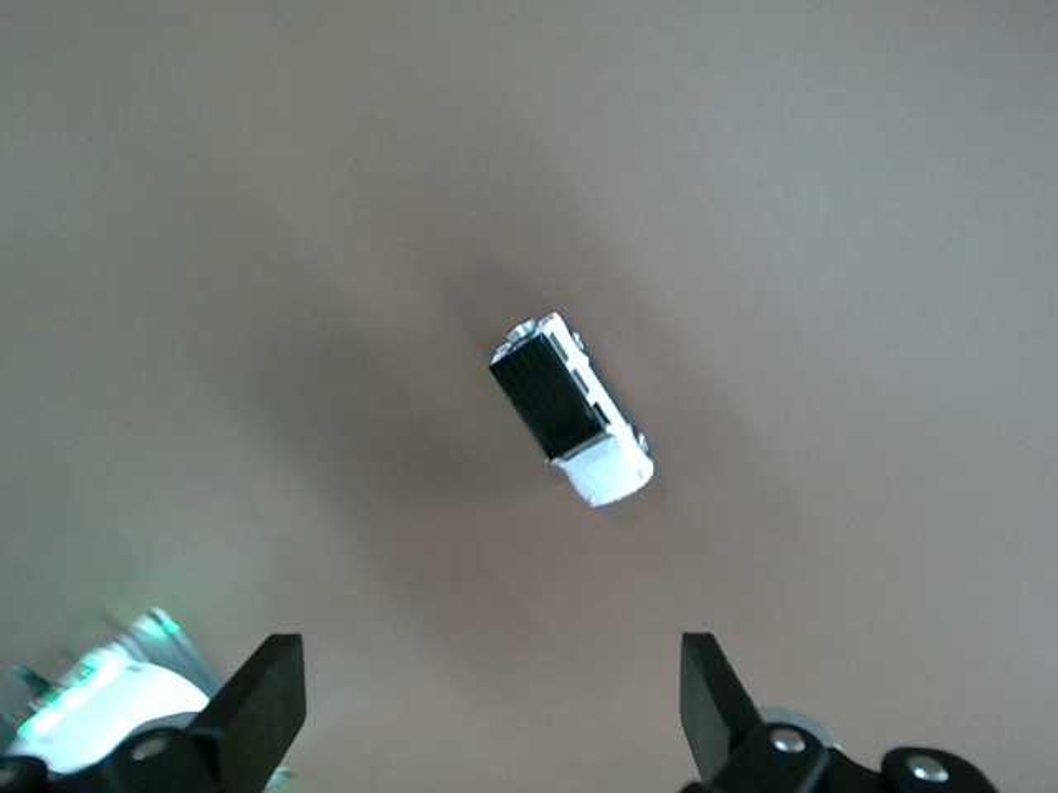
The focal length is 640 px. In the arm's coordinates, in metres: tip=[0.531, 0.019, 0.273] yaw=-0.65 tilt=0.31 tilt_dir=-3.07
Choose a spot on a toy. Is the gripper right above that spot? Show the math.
Toy: pixel (569, 413)
Going straight down, the gripper lands at: (616, 377)
Offset right in the image ≈ -0.023 m
Offset up in the image ≈ -0.010 m
Image right, in the arm's axes = (cos(yaw), sin(yaw)) = (cos(-0.65), sin(-0.65)) = (0.796, -0.605)
Image up, in the arm's axes = (-sin(yaw), cos(yaw)) = (0.605, 0.796)
Move = offset right · image right + offset up · image up = -0.023 · (0.796, -0.605) + (-0.010) · (0.605, 0.796) = (-0.024, 0.006) m
New position = tip + move = (0.531, 0.019) + (-0.024, 0.006) = (0.507, 0.025) m
Length of the move = √((-0.024)² + 0.006²) = 0.025 m
Lined up (within 0.02 m)? 0.025 ≥ 0.02, so no
